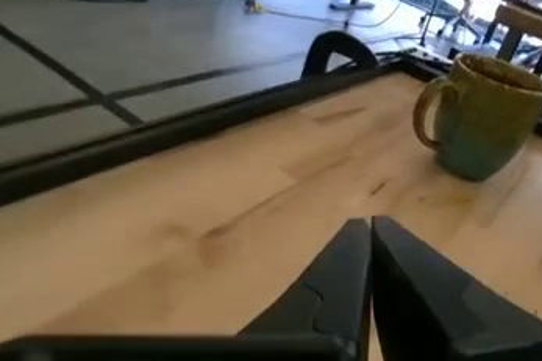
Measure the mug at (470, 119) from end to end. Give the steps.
Physical size ≈ 13.3 cm
Edge pixels: (439, 162), (511, 66)
Size in the image = √((511 − 439)² + (162 − 66)²) = 120 px
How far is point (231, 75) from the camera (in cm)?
297.9
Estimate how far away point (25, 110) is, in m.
2.07
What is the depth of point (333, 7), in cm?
496.7
